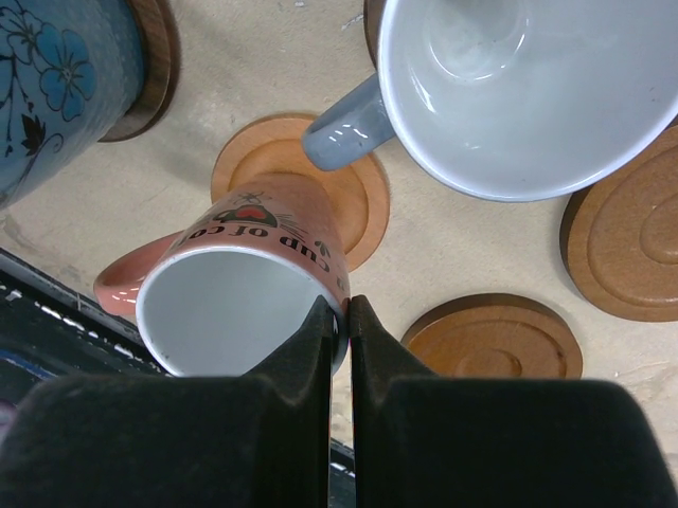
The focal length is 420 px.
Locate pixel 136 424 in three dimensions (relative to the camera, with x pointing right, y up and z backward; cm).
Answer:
(-1.6, -1.3, -3.2)

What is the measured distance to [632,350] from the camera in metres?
0.245

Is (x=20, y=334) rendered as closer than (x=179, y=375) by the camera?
No

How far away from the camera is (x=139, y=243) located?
0.237 m

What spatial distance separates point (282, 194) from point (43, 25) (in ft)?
0.276

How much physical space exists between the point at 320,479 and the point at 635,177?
19.0cm

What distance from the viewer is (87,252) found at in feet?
0.798

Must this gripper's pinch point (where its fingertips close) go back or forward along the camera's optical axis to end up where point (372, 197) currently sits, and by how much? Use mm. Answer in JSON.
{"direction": "forward", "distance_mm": 52}

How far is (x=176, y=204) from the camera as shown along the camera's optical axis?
8.71 inches

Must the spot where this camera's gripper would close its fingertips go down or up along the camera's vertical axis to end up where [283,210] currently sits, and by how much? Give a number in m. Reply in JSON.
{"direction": "up", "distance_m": 0.033}

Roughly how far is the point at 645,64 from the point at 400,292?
16.0 centimetres

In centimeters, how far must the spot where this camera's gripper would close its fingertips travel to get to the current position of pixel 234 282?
5.0

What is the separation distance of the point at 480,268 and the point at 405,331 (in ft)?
0.198

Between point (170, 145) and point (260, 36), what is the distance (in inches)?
2.74

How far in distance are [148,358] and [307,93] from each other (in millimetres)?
210

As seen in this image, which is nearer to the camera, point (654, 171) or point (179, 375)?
point (179, 375)

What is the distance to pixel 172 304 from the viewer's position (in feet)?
0.471

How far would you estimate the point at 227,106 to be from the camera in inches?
7.54

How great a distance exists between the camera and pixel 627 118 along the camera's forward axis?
99 mm

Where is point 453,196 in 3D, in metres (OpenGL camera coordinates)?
(0.053, 0.031, -0.205)

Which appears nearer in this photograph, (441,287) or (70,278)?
(441,287)

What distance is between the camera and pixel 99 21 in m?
0.136

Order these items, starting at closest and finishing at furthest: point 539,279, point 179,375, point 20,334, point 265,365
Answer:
point 265,365 → point 179,375 → point 539,279 → point 20,334

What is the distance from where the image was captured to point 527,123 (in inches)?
4.97

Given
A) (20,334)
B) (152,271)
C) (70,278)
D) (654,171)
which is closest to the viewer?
(152,271)

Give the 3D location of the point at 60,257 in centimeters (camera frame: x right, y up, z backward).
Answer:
(-17.1, 0.1, -24.7)

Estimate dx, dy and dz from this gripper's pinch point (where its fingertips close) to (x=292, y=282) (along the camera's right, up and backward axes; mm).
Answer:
(-22, 6, -34)
